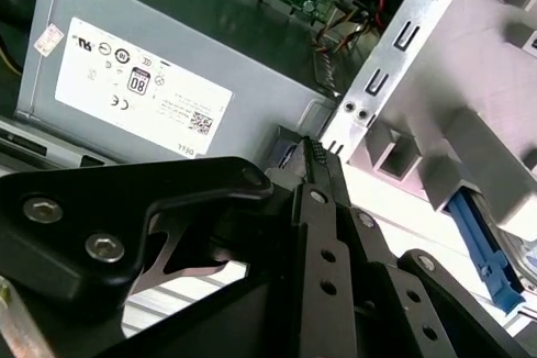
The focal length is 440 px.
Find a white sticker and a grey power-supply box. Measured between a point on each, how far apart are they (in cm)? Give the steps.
White sticker: pixel (113, 81), depth ≈ 20.4 cm
Grey power-supply box: pixel (155, 63), depth ≈ 19.9 cm
Gap in the image plane ≈ 2.2 cm
Depth gap = 20.4 - 19.9 = 0.5 cm
Straight-line distance = √(gap in the image plane² + depth gap²) = √(2.2² + 0.5²) = 2.3 cm
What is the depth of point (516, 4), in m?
0.291
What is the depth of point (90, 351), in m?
0.068
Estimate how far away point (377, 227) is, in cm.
12.5
